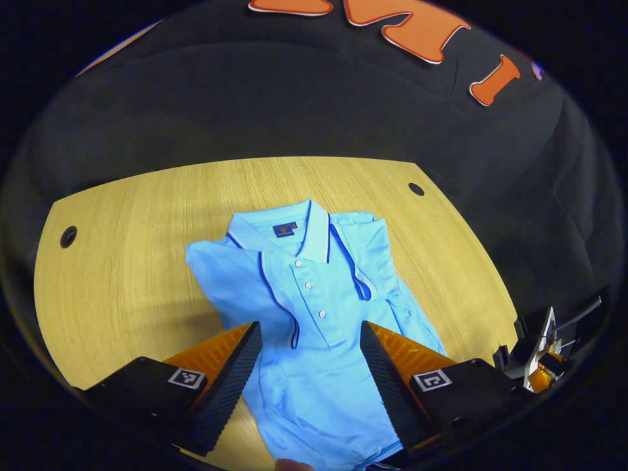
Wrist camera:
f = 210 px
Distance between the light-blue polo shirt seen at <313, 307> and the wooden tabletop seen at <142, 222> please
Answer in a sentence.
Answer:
Going straight from the light-blue polo shirt seen at <313, 307> to the wooden tabletop seen at <142, 222> covers 12.9 inches.
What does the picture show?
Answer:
A light blue polo shirt lies on a wooden table in front of a black cloth with orange lettering, with two gripper fingers in the foreground.
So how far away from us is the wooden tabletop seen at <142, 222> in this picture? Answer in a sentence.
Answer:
The estimated depth of the wooden tabletop seen at <142, 222> from the camera is 10.7 inches.
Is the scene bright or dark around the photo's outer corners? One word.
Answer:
Dark
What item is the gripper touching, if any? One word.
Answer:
Unclear
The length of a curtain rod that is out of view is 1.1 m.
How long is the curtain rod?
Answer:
The curtain rod is 1.1 m long.
